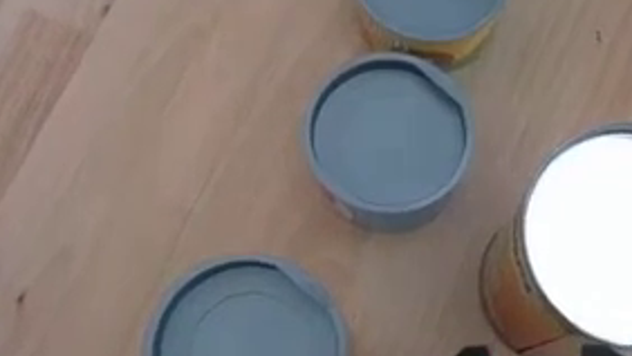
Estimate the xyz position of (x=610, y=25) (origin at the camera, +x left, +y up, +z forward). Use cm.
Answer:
(-13.3, 7.0, 31.8)

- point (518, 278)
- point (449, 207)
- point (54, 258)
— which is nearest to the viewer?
point (518, 278)

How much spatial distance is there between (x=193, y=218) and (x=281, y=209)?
3.5 centimetres

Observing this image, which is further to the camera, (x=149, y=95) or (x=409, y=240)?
(x=149, y=95)

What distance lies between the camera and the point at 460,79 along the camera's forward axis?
1.048ft

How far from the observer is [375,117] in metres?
0.288

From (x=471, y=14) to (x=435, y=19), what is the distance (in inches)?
0.58

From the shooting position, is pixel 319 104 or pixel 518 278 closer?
pixel 518 278

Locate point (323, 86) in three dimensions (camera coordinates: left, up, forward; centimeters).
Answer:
(-0.4, 3.4, 28.7)

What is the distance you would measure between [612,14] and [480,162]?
95mm

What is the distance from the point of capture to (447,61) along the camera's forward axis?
30.8 centimetres

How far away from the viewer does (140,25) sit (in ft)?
1.286

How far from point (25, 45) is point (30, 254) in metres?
0.103

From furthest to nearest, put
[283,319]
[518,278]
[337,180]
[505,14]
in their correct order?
[505,14] → [337,180] → [283,319] → [518,278]

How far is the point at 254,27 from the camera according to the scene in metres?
0.385

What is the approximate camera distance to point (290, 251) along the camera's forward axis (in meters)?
0.305

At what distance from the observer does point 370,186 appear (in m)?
0.281

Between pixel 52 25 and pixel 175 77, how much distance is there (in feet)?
0.214

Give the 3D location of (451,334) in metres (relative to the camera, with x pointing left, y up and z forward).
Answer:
(-0.055, -0.063, 0.287)

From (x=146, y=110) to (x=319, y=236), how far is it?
12.0 cm

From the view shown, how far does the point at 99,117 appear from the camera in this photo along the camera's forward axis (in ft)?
1.244

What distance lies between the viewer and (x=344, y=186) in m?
0.281

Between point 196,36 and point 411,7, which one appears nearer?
point 411,7
